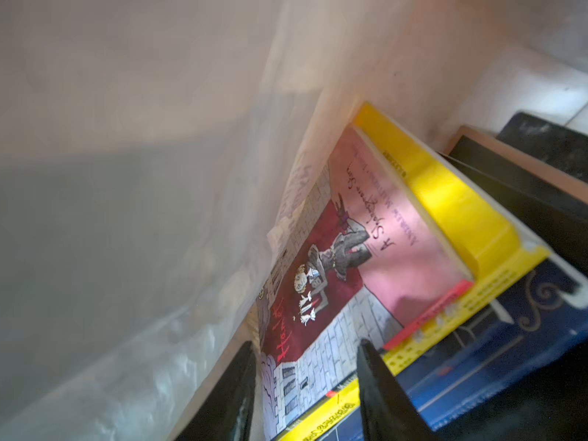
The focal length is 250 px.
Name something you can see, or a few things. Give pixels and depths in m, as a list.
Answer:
- yellow book [450,206]: 0.095 m
- black book [564,213]: 0.102 m
- pink-covered book [335,267]: 0.134 m
- dark blue book [487,343]: 0.090 m

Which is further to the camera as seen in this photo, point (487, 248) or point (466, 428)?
point (466, 428)

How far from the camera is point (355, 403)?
118 mm

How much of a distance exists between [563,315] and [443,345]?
39mm

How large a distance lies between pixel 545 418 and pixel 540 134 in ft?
0.428

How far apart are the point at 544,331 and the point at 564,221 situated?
5.1cm

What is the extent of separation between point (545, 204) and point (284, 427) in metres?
0.175

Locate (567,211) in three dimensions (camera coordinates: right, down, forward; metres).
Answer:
(0.120, -0.004, 0.104)

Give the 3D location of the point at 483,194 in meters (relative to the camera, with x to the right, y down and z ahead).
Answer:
(0.070, -0.009, 0.088)

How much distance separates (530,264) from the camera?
76 mm

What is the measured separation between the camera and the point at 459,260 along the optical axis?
8.5 centimetres

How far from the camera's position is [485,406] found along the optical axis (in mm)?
98

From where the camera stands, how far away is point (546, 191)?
0.114m

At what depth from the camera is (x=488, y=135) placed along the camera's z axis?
0.535 feet

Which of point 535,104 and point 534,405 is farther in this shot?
point 535,104

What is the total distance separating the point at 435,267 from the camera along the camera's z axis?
9.0cm

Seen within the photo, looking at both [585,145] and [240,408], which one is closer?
[240,408]

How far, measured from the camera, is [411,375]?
0.348 feet
